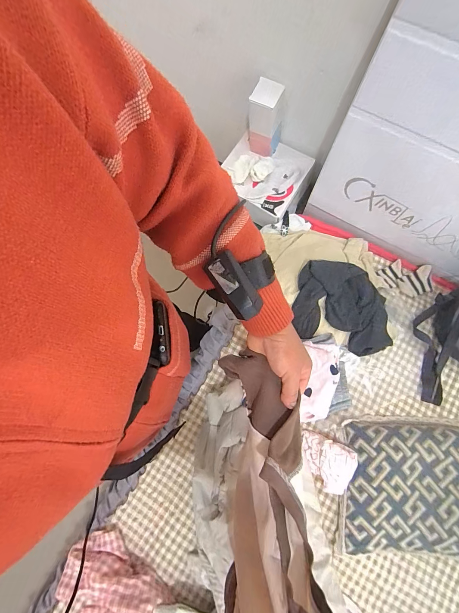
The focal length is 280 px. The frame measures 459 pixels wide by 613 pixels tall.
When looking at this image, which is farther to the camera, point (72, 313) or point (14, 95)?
point (72, 313)

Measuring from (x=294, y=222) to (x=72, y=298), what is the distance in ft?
2.487

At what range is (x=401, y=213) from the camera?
69.0 centimetres

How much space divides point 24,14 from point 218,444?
64.3 centimetres

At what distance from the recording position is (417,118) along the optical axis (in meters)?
0.530

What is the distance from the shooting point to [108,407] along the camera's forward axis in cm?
21.2

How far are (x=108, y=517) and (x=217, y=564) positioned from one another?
11.64 inches

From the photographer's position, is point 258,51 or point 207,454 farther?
point 258,51

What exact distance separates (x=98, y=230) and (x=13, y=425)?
124 mm

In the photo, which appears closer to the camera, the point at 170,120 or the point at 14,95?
the point at 14,95

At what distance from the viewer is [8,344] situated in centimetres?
14.2

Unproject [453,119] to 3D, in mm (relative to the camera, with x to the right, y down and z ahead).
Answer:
(401, -334, 505)

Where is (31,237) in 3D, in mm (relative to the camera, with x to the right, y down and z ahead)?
(-94, -33, 134)

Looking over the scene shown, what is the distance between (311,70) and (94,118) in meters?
0.782

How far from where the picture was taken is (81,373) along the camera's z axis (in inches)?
7.11

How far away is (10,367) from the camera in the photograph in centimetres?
15.1

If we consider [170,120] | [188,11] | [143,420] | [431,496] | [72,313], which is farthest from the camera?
[188,11]

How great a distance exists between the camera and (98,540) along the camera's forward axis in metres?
0.655

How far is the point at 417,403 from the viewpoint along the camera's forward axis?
720mm

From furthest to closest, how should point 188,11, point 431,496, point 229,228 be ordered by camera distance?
point 188,11 > point 431,496 > point 229,228

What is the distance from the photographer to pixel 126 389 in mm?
231

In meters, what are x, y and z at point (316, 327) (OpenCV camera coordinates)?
(0.223, 0.053, 0.722)

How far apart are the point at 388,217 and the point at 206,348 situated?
583mm
